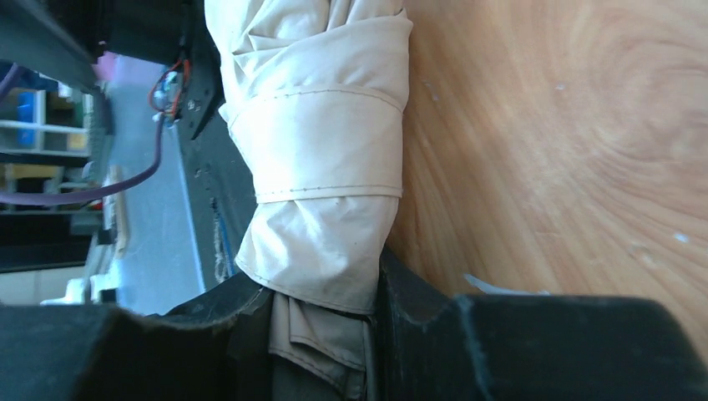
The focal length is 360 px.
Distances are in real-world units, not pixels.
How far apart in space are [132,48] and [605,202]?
1.121 feet

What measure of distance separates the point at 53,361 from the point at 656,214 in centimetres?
11.3

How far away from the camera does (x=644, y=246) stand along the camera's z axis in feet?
0.282

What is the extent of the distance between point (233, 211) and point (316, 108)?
0.186 metres

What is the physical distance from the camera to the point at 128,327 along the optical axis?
41mm

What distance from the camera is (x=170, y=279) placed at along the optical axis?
372 millimetres

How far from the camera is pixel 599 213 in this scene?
0.093m

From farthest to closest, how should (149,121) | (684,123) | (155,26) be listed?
1. (149,121)
2. (155,26)
3. (684,123)

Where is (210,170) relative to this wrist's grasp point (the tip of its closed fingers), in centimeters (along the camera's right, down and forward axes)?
(-10.7, -4.1, 13.9)

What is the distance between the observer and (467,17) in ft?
0.402

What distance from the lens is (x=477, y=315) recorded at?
1.37 inches

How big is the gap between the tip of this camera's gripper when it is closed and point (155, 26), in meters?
0.262

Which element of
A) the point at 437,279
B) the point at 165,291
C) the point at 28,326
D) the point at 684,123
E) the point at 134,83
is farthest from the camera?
the point at 134,83

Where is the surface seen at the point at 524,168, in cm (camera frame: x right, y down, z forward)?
(5.3, -0.9, 10.7)

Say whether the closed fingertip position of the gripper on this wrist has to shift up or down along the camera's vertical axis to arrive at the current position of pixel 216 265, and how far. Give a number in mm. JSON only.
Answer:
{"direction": "down", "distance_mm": 33}

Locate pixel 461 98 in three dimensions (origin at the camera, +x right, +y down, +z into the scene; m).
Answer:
(0.038, -0.034, 0.124)

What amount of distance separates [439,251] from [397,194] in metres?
0.038

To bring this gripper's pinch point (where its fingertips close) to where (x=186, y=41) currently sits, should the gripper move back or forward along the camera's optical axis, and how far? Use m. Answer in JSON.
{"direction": "forward", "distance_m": 0.156}

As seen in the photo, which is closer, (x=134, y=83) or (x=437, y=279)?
(x=437, y=279)

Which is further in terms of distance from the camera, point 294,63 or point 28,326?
point 294,63

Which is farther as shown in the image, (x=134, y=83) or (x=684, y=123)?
(x=134, y=83)

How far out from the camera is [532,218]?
0.106m

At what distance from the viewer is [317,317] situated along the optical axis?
0.296 ft

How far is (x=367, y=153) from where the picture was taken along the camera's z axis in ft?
0.317

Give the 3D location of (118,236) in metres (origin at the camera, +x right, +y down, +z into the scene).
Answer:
(-0.355, 0.058, 0.546)

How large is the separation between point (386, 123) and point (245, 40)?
0.044m

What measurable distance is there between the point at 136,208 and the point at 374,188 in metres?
0.509
